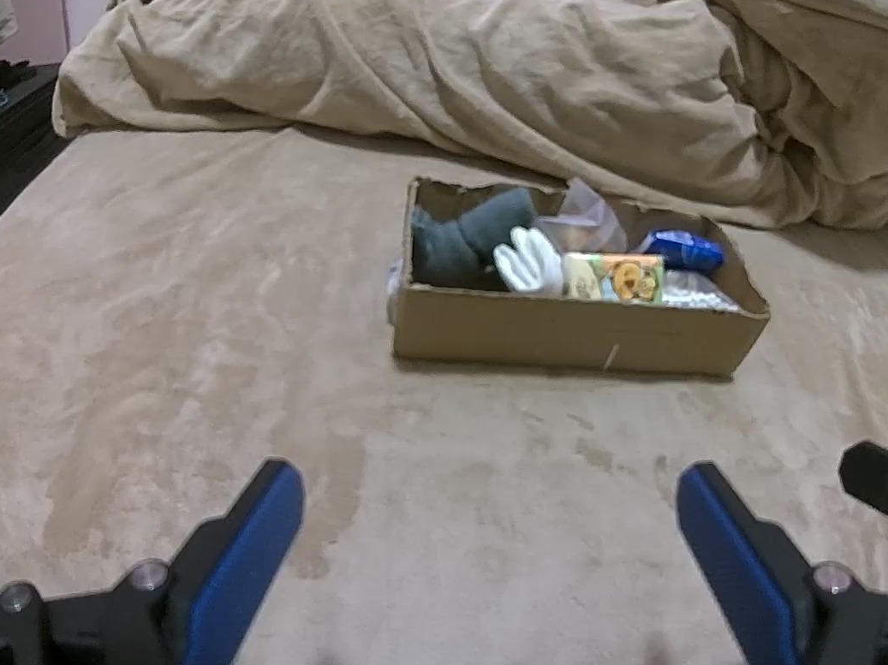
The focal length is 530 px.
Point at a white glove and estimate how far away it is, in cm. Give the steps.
Location: (530, 269)
Endpoints: (493, 259), (561, 263)
Span in pixels = √((561 - 493)² + (263 - 259)²) = 68 px
Actual span ≈ 4.2 cm
Distance = focal length · actual span / span in pixels = 530 · 4.2 / 68 = 32.7 cm
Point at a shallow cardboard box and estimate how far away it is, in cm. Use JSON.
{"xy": [468, 327], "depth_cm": 31.8}
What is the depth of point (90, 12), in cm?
132.8
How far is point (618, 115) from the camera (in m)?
0.479
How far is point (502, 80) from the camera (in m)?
0.478
